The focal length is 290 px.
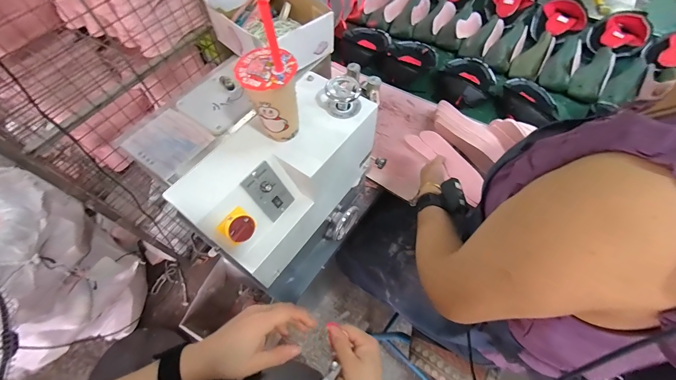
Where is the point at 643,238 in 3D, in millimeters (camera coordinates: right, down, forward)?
(226, 36, 217)

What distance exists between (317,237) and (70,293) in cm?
88.8

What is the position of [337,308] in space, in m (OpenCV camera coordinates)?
(-0.004, 0.533, 1.313)

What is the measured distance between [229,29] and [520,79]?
96.2 centimetres

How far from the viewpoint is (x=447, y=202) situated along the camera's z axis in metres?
0.550

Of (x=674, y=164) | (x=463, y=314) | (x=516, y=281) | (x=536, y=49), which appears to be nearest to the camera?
(x=674, y=164)

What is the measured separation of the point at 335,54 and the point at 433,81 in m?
0.369

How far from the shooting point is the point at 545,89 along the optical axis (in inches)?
39.62

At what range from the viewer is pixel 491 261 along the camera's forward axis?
1.078 feet

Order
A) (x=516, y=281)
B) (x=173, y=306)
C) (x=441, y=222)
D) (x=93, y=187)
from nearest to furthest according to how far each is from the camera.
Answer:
(x=516, y=281) < (x=441, y=222) < (x=93, y=187) < (x=173, y=306)

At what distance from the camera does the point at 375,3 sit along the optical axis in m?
1.212

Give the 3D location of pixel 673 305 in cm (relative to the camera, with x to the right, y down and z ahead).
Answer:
(26.8, 9.2, 23.4)

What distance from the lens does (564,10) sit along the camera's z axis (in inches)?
46.99

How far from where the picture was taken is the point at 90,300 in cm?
101.5

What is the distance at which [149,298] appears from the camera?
133.5cm

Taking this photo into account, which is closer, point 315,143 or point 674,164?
point 674,164

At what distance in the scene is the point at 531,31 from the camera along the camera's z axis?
3.813ft

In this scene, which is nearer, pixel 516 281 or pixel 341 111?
pixel 516 281

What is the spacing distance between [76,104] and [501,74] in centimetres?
128.9

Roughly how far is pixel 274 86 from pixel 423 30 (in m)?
1.017

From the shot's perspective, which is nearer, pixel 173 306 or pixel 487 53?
pixel 487 53

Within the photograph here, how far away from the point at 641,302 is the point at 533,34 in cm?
127.9

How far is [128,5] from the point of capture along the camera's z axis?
65.8 centimetres
